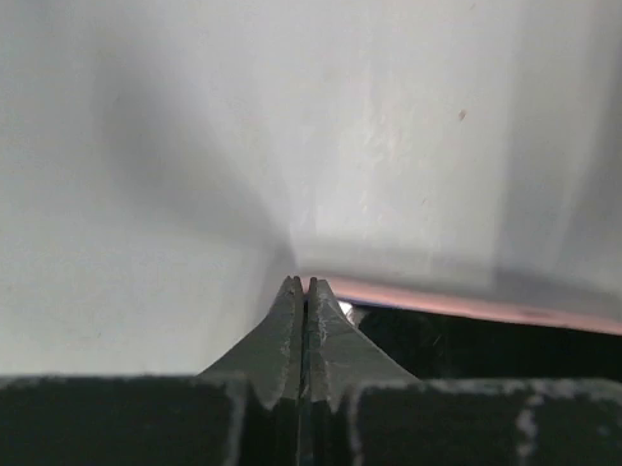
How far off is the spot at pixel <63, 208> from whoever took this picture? 13.7 cm
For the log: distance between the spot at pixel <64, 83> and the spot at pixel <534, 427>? 13.4 cm
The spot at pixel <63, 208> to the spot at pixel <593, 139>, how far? 16.6 cm
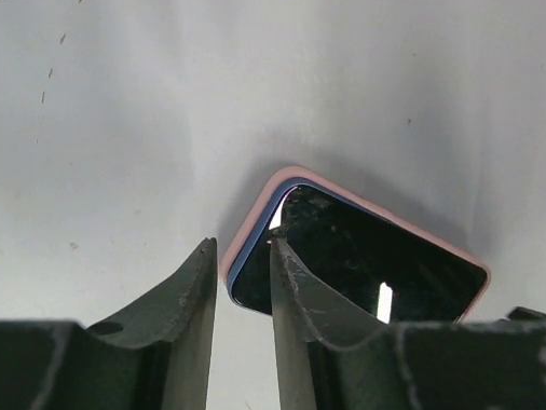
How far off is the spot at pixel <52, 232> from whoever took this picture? 19.8 cm
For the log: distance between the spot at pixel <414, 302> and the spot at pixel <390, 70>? 12.8 cm
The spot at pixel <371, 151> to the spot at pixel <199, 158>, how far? 8.8 cm
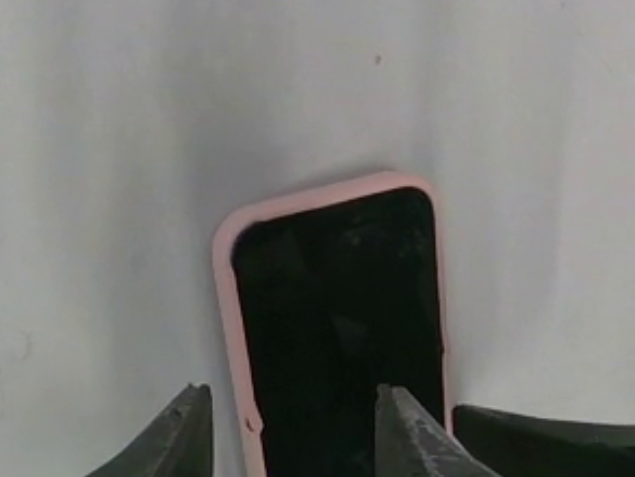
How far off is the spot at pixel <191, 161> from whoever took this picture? 24.1 cm
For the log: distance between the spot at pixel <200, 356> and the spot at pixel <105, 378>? 2.9 cm
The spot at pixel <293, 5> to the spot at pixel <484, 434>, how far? 15.6 cm
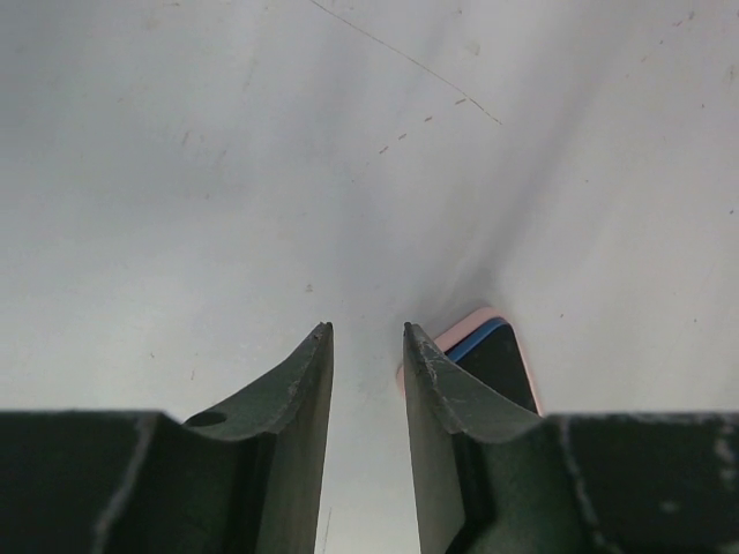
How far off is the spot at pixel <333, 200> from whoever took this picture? 20.4 cm
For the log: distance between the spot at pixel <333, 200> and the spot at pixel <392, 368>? 10.2 cm
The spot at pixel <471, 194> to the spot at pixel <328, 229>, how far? 8.0 cm
